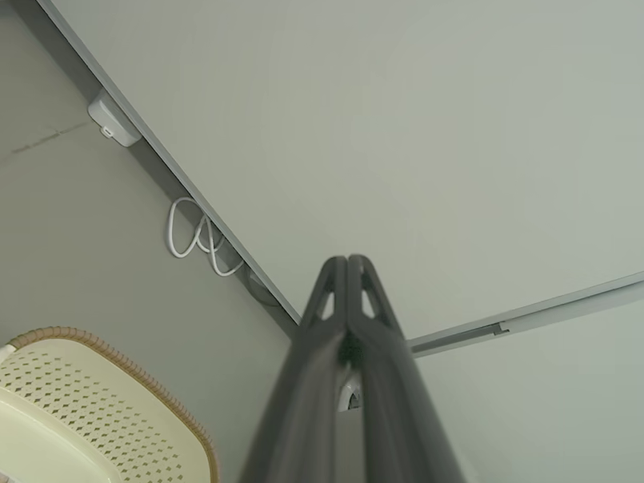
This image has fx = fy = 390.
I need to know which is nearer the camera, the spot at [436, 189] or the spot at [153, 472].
the spot at [153, 472]
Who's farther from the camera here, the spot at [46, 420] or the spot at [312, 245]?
the spot at [312, 245]
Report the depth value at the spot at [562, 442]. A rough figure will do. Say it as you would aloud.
one hundred five centimetres
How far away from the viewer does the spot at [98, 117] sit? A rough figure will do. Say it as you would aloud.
seventy-three centimetres
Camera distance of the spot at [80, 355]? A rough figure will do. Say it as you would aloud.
forty-three centimetres
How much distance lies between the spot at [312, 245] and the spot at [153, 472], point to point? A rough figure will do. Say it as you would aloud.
forty-seven centimetres
